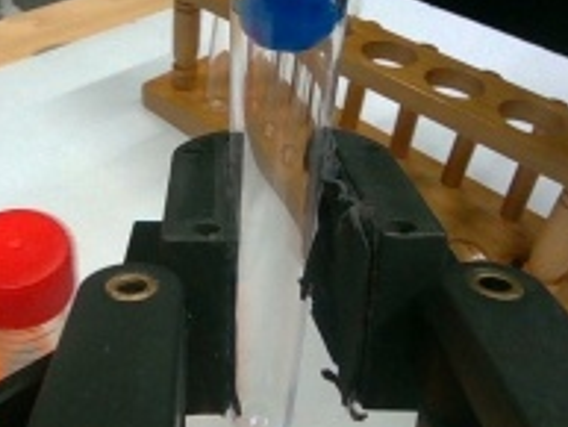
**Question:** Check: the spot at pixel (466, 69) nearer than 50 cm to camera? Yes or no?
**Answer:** yes

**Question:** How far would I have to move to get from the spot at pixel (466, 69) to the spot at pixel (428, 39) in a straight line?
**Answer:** 21.4 cm

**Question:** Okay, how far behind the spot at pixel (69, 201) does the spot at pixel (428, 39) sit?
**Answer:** 16.0 cm

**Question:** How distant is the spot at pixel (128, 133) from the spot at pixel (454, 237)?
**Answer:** 17.4 cm

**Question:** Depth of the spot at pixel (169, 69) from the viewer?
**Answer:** 39.5 cm

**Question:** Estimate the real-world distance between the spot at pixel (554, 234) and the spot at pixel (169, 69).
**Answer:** 24.9 cm

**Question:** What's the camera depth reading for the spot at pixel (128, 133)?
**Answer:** 33.9 cm

